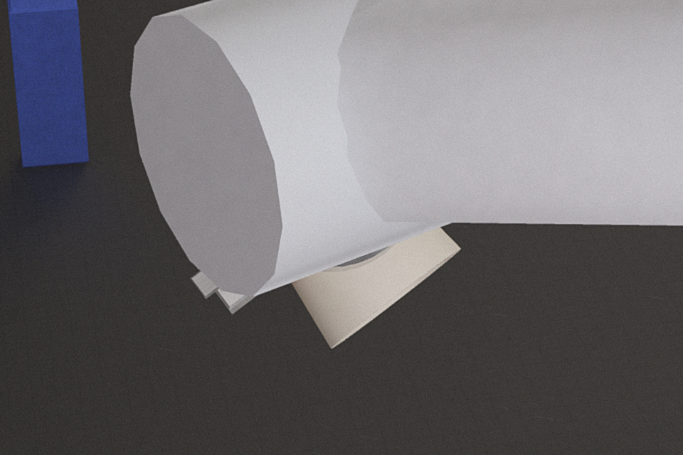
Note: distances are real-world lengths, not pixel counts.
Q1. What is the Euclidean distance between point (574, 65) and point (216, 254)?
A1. 133 mm

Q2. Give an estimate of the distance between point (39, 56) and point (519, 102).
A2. 2290 mm

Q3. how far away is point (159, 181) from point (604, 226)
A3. 2162 mm

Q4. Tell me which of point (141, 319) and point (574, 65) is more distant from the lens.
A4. point (141, 319)

